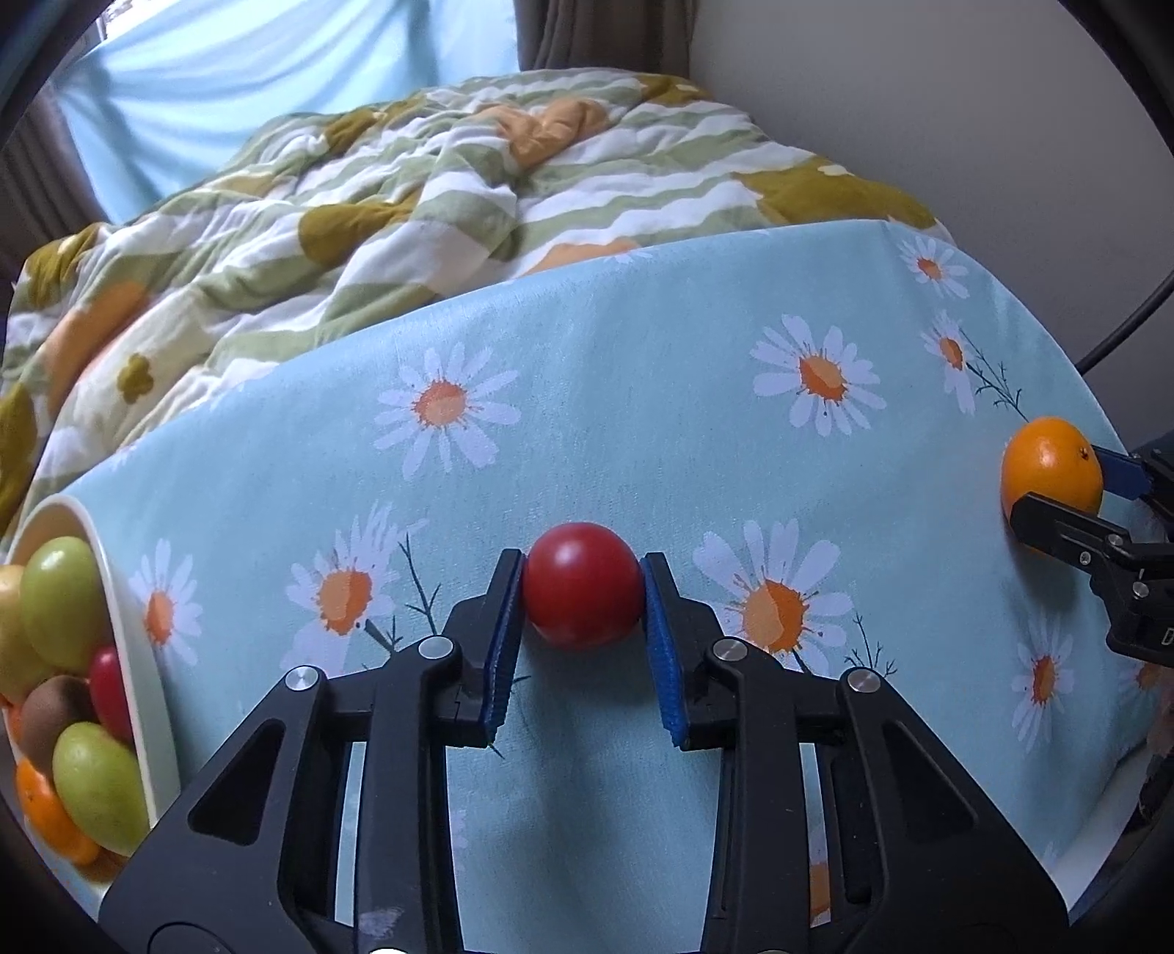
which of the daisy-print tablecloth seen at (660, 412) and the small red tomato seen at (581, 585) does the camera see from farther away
daisy-print tablecloth
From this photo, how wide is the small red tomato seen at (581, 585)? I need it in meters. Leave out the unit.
0.030
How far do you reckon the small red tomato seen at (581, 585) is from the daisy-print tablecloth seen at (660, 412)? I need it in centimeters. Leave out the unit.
7.5
